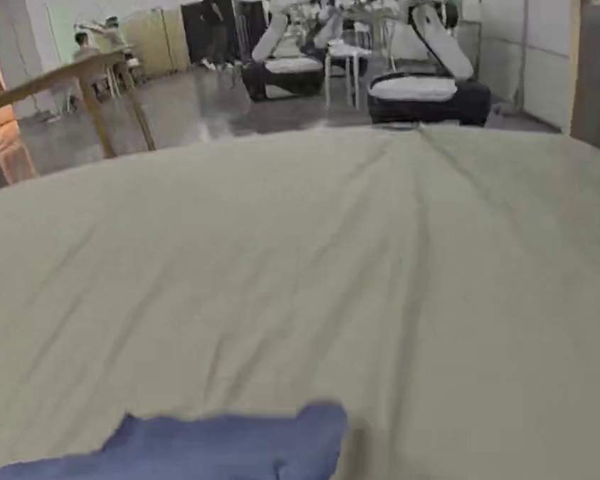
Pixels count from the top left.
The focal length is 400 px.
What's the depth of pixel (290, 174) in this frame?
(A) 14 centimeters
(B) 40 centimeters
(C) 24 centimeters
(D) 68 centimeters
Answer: (D) 68 centimeters
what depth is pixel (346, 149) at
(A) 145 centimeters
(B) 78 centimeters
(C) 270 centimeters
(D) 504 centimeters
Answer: (B) 78 centimeters
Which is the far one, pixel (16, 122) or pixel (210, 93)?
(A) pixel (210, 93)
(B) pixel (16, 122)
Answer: (B) pixel (16, 122)
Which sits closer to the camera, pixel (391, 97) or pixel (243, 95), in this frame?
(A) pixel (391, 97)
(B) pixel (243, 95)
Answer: (A) pixel (391, 97)
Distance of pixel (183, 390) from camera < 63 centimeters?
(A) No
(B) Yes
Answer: (B) Yes
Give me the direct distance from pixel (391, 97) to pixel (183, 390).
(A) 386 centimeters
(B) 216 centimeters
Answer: (B) 216 centimeters
